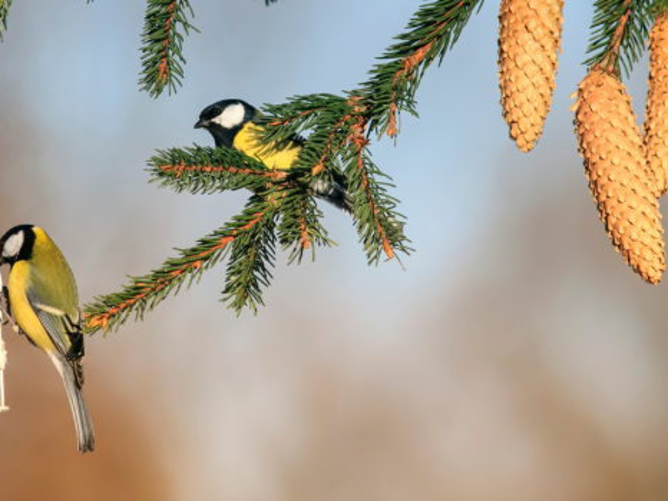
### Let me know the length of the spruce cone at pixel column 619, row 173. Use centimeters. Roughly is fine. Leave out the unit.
12

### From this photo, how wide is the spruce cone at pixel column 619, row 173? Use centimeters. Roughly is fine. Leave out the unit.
3

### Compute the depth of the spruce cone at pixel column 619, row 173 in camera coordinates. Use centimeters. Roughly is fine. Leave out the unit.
57

